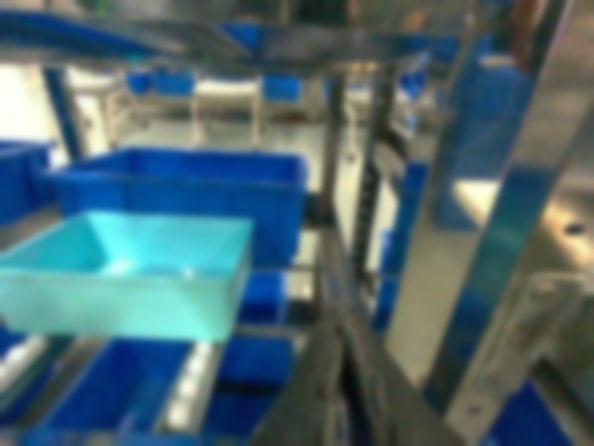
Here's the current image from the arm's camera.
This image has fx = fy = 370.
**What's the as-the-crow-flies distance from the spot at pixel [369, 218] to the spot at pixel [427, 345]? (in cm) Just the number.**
79.9

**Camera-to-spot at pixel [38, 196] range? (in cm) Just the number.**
97.2

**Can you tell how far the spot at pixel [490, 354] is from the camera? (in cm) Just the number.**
28.8

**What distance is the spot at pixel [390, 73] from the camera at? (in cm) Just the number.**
82.6

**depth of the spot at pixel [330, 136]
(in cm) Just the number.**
72.4

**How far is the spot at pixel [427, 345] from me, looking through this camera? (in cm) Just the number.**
23.6

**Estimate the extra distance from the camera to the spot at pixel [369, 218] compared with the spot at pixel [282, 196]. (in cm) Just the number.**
31.4

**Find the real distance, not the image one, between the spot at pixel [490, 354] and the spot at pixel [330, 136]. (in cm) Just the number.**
52.7

